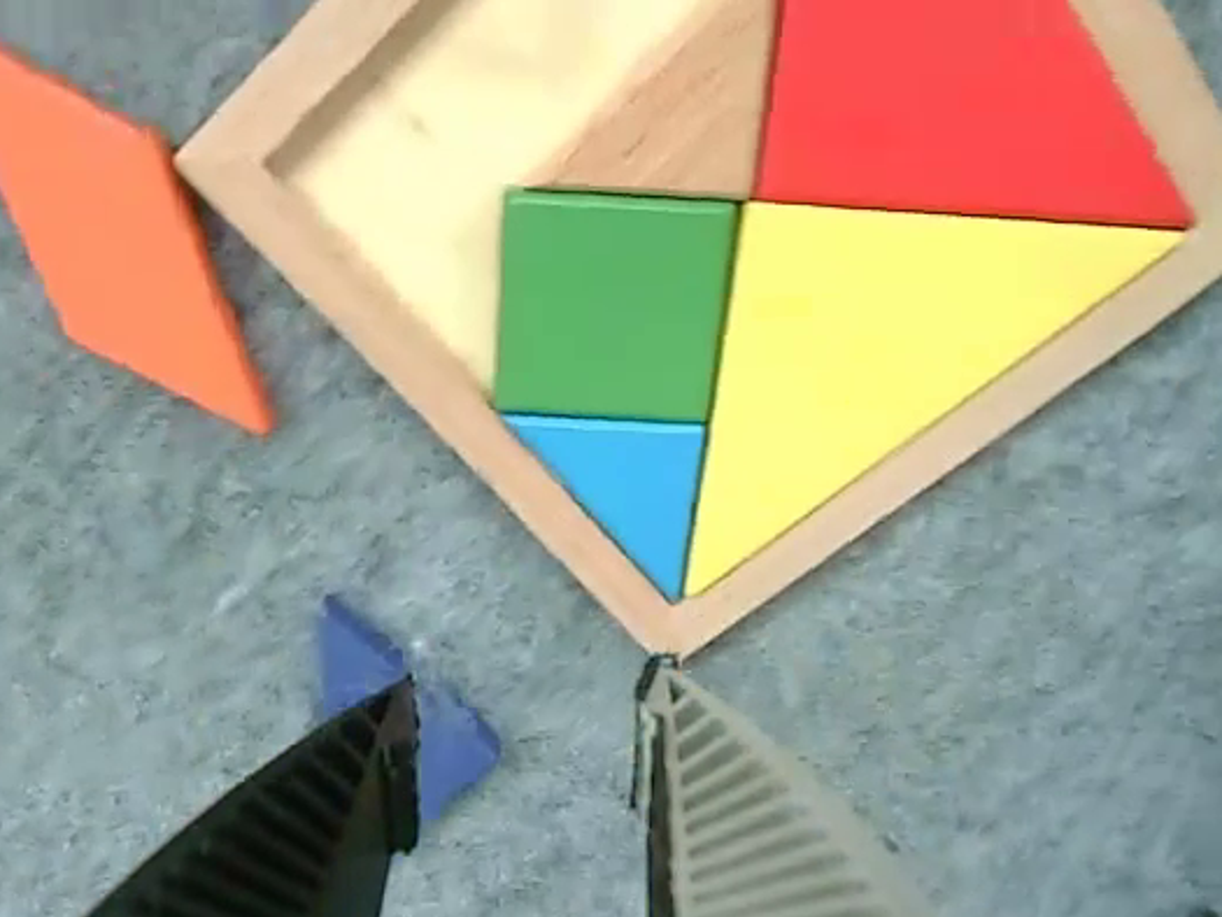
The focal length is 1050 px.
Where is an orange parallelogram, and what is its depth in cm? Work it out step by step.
Pixel: (108, 222)
Opposite edges: (29, 255), (183, 182)
Span in pixels = √((183 - 29)² + (255 - 182)²) = 170 px
Real span ≈ 2.7 cm
Depth = focal length × real span / span in pixels = 1050 × 2.7 / 170 = 16.7 cm
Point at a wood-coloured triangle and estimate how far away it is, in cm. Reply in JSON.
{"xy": [676, 129], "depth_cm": 15.2}
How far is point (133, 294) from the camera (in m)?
0.16
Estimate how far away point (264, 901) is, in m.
0.09
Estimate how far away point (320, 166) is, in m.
0.16
